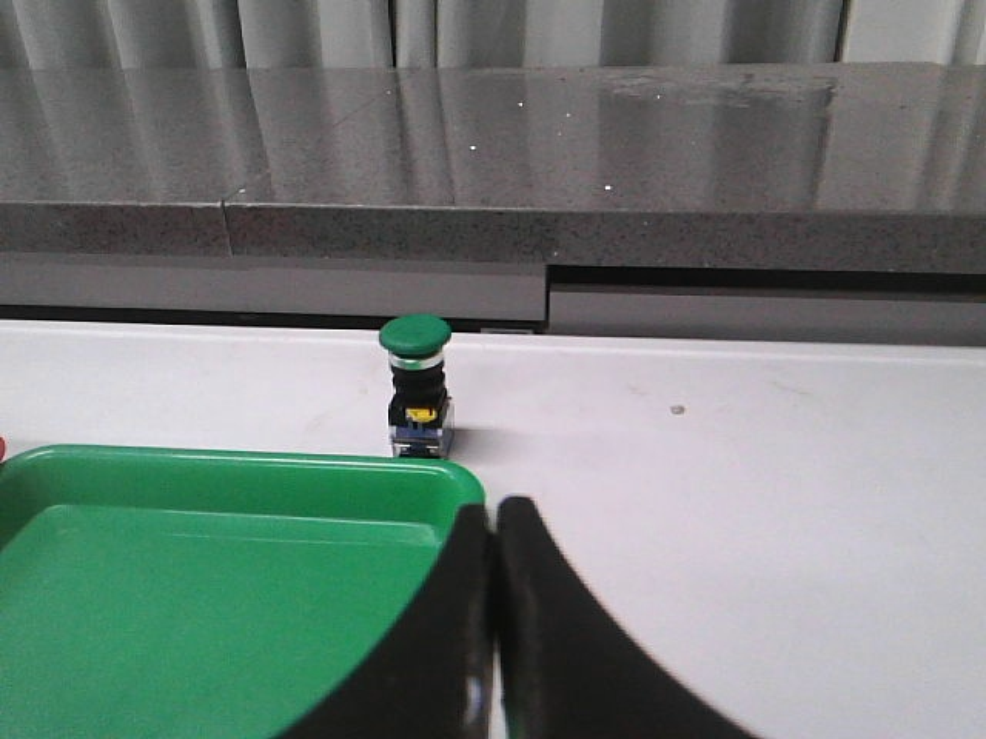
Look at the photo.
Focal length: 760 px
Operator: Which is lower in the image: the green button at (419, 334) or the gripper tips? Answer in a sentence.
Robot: The gripper tips are lower in the image.
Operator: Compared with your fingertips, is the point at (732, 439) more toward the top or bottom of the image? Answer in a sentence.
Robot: The point at (732, 439) is nearer the top of the image than the fingertips.
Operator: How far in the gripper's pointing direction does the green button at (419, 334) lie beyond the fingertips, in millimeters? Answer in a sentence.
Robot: Looking down the gripper's axis, the fingertips are behind the green button at (419, 334) by 272 mm.
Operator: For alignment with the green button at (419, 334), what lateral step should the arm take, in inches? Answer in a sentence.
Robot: The left-right offset of the green button at (419, 334) with respect to the end effector is 1.6 in to the left.
